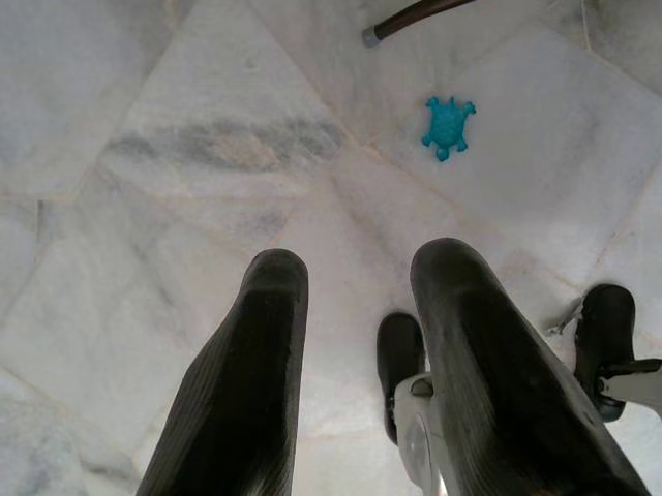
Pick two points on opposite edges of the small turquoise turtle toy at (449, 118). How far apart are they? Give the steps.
Actual size: about 8.9 cm
Edge pixels: (445, 159), (452, 97)
Size in pixels = sqrt((452 - 445)^2 + (159 - 97)^2) = 62 px
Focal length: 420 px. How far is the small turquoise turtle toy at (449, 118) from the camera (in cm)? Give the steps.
Distance from the camera = focal length * actual size / size in pixels = 420 * 8.9 / 62 = 60.3 cm
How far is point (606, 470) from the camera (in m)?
0.073
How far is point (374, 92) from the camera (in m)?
0.625
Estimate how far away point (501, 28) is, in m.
0.608
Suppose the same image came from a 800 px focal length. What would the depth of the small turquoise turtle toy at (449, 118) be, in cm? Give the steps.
Distance from the camera = focal length * actual size / size in pixels = 800 * 8.9 / 62 = 114.8 cm
